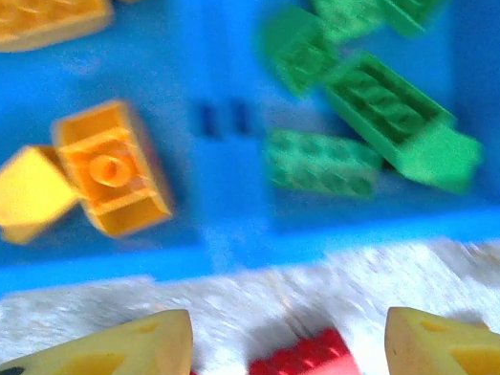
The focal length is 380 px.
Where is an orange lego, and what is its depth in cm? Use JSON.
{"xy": [106, 152], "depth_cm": 17.7}
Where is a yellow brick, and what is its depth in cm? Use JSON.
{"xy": [30, 193], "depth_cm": 17.9}
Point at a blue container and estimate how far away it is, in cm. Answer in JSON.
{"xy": [499, 59], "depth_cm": 18.1}
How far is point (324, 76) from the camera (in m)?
0.207
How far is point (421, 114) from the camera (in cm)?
18.3
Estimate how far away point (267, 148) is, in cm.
20.3
